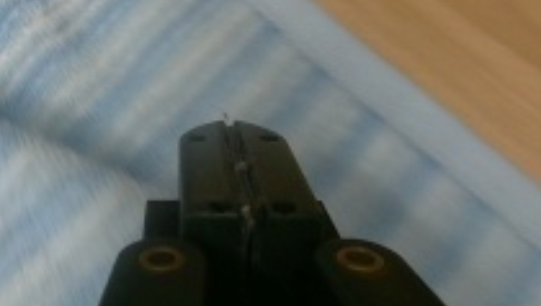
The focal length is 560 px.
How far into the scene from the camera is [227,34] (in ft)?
0.514

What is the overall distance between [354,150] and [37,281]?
0.297ft

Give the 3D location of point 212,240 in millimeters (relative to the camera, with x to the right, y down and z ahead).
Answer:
(-9, 13, 81)

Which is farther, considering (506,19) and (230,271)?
(506,19)

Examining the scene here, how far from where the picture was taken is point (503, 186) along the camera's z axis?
0.162 m

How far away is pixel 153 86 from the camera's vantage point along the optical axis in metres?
0.150

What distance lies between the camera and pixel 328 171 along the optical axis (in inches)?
6.08

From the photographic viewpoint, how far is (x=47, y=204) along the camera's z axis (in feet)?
0.458

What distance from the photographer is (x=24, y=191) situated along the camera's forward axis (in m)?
0.139

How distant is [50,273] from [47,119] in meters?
0.041

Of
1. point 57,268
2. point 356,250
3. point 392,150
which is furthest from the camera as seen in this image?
point 392,150

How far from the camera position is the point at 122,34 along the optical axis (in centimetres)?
15.2

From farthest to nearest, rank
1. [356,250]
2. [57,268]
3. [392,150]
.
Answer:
[392,150]
[57,268]
[356,250]

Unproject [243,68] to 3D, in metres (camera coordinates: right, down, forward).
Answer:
(-0.008, -0.024, 0.156)

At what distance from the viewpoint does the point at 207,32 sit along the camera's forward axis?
156 mm

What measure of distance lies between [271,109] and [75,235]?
2.46 inches

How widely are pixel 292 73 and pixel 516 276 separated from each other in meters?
0.078

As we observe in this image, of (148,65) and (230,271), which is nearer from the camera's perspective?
(230,271)

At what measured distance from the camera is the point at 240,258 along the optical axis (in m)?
0.083

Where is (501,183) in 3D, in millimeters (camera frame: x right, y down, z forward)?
(60, 8, 161)

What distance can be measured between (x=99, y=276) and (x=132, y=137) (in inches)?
1.48

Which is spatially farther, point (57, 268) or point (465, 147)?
point (465, 147)

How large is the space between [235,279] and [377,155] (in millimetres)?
83
